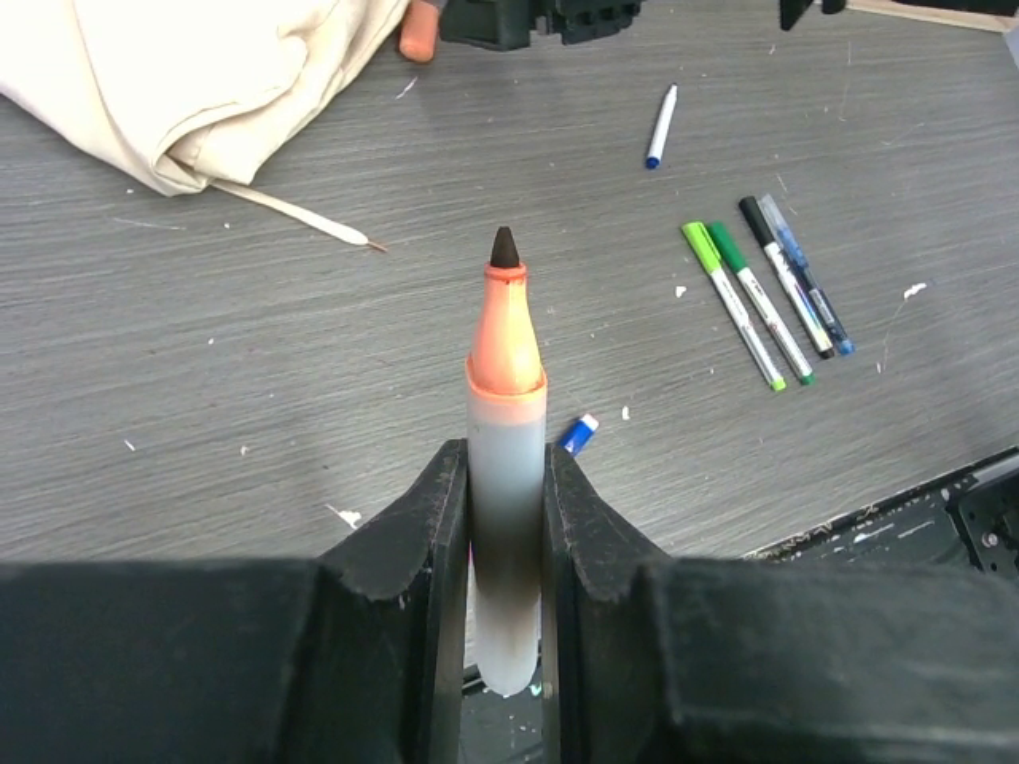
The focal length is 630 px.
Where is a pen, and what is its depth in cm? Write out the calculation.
Location: (694, 231)
Opposite edges: (691, 224), (777, 390)
Apparent span = sqrt((777 - 691)^2 + (390 - 224)^2) = 187 px
True span ≈ 13.9 cm
Distance from the camera = focal length * true span / apparent span = 630 * 13.9 / 187 = 46.8 cm
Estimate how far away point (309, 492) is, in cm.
34.9
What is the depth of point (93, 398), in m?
0.33
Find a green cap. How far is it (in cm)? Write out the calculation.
Location: (726, 247)
Opposite edges: (713, 222), (739, 271)
Apparent span = sqrt((739 - 713)^2 + (271 - 222)^2) = 55 px
True span ≈ 4.3 cm
Distance from the camera = focal length * true span / apparent span = 630 * 4.3 / 55 = 49.3 cm
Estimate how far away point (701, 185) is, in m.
0.49
